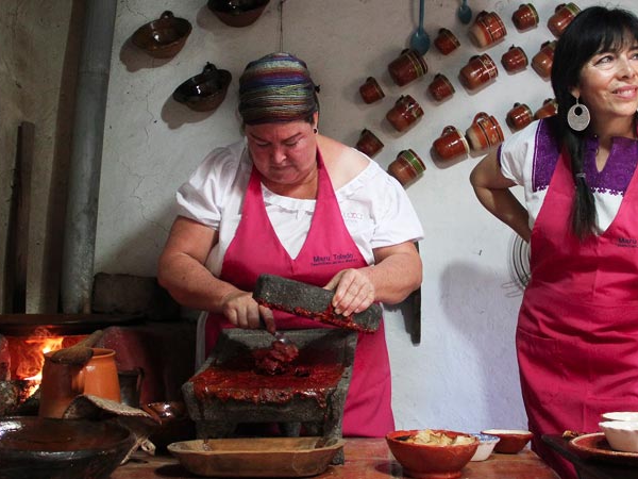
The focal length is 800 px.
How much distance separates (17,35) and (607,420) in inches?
129

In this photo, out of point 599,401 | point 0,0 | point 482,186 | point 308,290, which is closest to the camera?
point 308,290

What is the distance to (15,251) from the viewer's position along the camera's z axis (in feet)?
12.5

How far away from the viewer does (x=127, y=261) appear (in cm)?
407

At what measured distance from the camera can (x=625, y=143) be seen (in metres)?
2.53

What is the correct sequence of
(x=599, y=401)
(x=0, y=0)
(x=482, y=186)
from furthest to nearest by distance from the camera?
(x=0, y=0) → (x=482, y=186) → (x=599, y=401)

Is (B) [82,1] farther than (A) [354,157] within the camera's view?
Yes

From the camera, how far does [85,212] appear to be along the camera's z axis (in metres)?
3.85

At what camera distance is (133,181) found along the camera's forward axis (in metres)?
4.09

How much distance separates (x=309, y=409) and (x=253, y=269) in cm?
84

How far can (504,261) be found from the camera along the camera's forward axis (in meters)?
4.05

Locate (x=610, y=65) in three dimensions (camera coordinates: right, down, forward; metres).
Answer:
(0.92, -0.55, 2.48)

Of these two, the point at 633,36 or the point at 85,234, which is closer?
the point at 633,36

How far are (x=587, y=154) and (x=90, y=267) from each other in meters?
2.39

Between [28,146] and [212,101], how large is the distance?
914mm

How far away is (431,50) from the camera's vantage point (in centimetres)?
405

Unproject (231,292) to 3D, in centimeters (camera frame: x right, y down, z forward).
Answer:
(-26, 16, 240)

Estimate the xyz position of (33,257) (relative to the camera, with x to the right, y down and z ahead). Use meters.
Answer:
(-1.44, 0.09, 4.06)

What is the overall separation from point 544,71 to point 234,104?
5.19 feet

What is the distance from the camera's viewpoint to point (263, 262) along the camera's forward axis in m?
2.61

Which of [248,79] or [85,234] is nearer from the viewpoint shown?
[248,79]

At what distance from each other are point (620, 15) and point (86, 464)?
2049 mm

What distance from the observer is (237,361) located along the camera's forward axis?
2.21 metres
